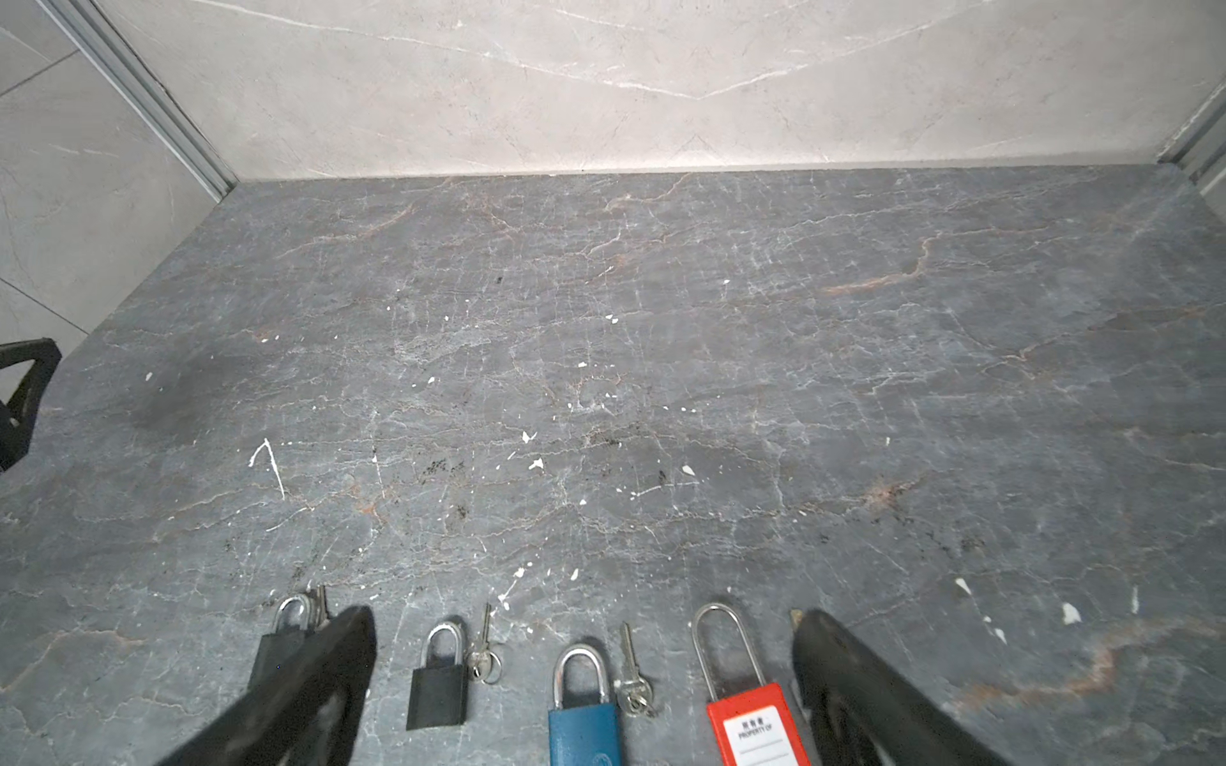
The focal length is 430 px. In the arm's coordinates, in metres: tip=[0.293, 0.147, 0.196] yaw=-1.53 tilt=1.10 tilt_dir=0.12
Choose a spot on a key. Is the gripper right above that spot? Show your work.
Key: pixel (632, 690)
Where the gripper would land: (634, 681)
Offset right in the picture: about -0.002 m
Offset up in the picture: about -0.004 m
Picture right, in the arm's axes = (cos(yaw), sin(yaw)) = (cos(-1.53), sin(-1.53)) = (0.041, -0.999)
Picture up, in the arm's axes = (-sin(yaw), cos(yaw)) = (0.999, 0.041)
Move = offset right * picture right + offset up * picture up = -0.002 * (0.041, -0.999) + (-0.004) * (0.999, 0.041) = (-0.004, 0.002) m
New position = tip + move = (0.293, 0.147) + (-0.004, 0.002) = (0.289, 0.149) m
Distance to move = sqrt((-0.004)^2 + 0.002^2) = 0.004 m
Lined up (within 0.02 m)? 0.004 < 0.02, so yes
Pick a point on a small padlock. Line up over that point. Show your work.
Small padlock: pixel (440, 684)
Where the gripper would land: (634, 681)
Offset right in the picture: about -0.112 m
Offset up in the picture: about 0.001 m
Picture right, in the arm's axes = (cos(yaw), sin(yaw)) = (cos(-1.53), sin(-1.53)) = (0.041, -0.999)
Picture up, in the arm's axes = (-sin(yaw), cos(yaw)) = (0.999, 0.041)
Move = offset right * picture right + offset up * picture up = -0.112 * (0.041, -0.999) + 0.001 * (0.999, 0.041) = (-0.004, 0.112) m
New position = tip + move = (0.293, 0.147) + (-0.004, 0.112) = (0.289, 0.259) m
Distance to move = sqrt((-0.004)^2 + 0.112^2) = 0.112 m
Lined up before moving (within 0.02 m)? 0.112 >= 0.02, so no
